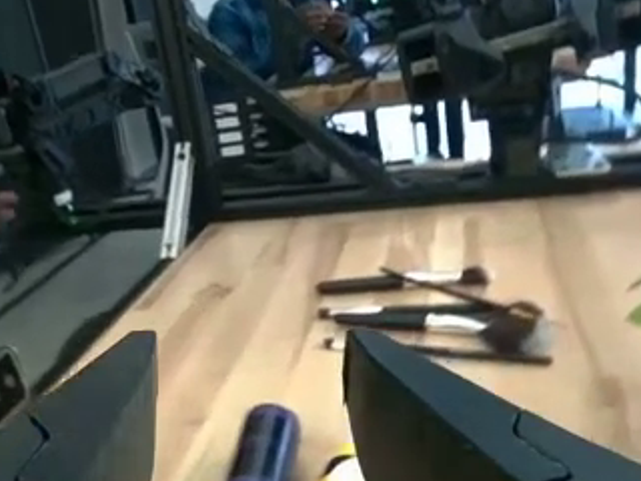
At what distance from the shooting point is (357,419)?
10.2cm

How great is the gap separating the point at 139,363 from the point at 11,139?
2.594 ft

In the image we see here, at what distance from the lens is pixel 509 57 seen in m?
0.569

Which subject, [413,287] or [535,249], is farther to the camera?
[535,249]

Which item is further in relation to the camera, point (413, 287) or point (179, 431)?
point (413, 287)

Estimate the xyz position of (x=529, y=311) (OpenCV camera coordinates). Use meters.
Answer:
(0.143, 0.050, 0.490)

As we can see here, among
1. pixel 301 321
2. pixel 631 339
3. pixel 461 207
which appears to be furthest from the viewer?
pixel 461 207

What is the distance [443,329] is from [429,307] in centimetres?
3.6

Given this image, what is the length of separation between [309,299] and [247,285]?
7.5cm

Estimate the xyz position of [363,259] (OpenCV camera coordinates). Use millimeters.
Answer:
(38, 18, 639)

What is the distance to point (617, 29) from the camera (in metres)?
0.551

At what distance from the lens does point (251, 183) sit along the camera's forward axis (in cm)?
87.9

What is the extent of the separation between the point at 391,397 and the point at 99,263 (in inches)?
31.08

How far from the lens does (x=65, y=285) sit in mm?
790

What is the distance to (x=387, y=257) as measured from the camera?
63.6cm

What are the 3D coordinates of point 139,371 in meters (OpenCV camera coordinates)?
(-0.024, 0.018, 0.085)

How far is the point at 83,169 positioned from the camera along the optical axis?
36.03 inches

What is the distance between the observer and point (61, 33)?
341.5cm

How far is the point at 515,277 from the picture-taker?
1.849ft

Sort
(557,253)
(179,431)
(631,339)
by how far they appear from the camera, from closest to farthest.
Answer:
(179,431)
(631,339)
(557,253)

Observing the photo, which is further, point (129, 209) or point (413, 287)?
point (129, 209)

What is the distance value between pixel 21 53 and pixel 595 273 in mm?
3459

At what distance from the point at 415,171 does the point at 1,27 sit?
315.0 centimetres
